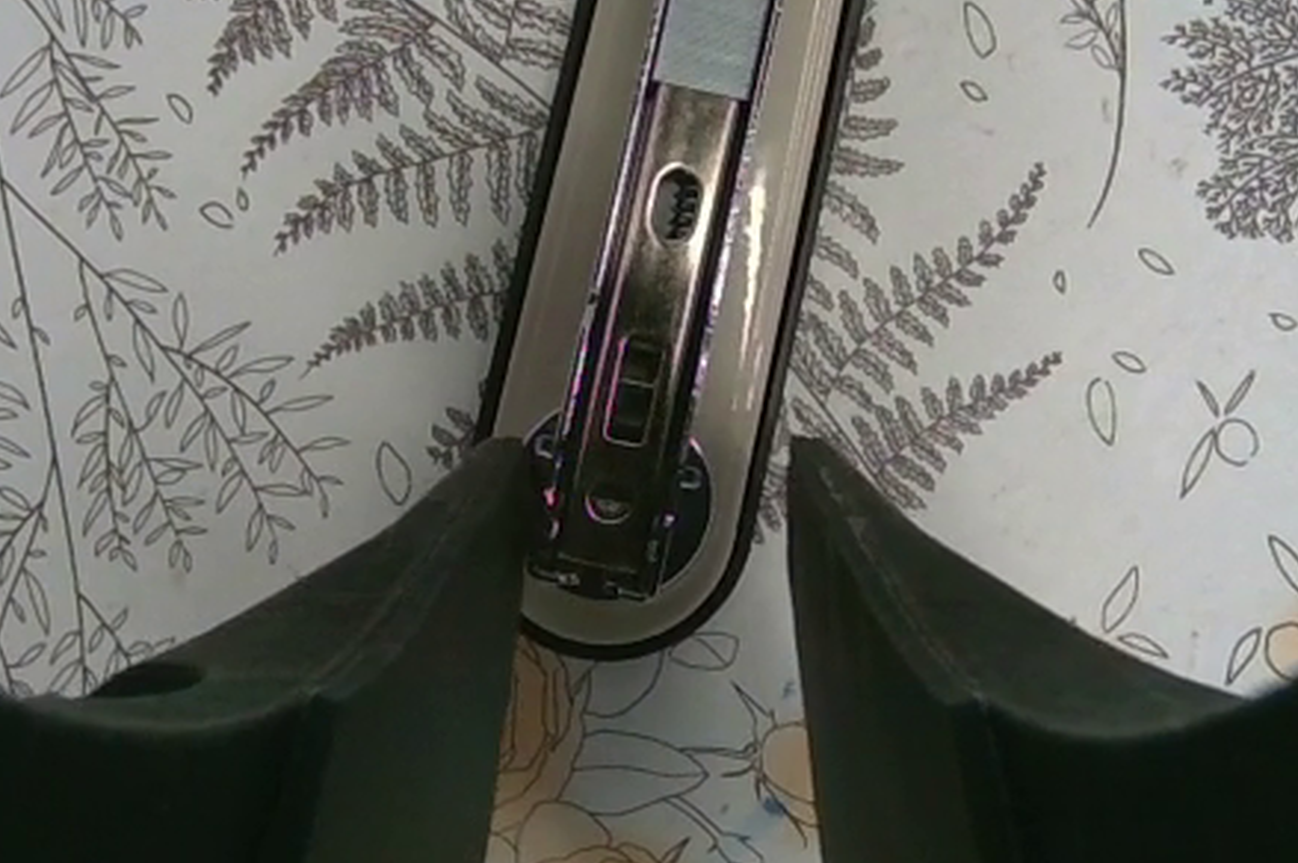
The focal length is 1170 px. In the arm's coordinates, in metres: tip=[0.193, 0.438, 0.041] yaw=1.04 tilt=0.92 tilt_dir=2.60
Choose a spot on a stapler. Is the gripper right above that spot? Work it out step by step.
Stapler: at (643, 350)
Where the gripper would land: (655, 466)
Offset right in the image ≈ -0.001 m
Offset up in the image ≈ 0.016 m
Image right, in the arm's axes = (cos(yaw), sin(yaw)) = (cos(1.04), sin(1.04)) = (0.506, 0.862)
Image up, in the arm's axes = (-sin(yaw), cos(yaw)) = (-0.862, 0.506)
Move = offset right × image right + offset up × image up = -0.001 × (0.506, 0.862) + 0.016 × (-0.862, 0.506) = (-0.014, 0.007) m
New position = tip + move = (0.193, 0.438) + (-0.014, 0.007) = (0.179, 0.445) m
Length of the move = √((-0.014)² + 0.007²) = 0.016 m
Lined up (within 0.02 m)? 0.016 < 0.02, so yes
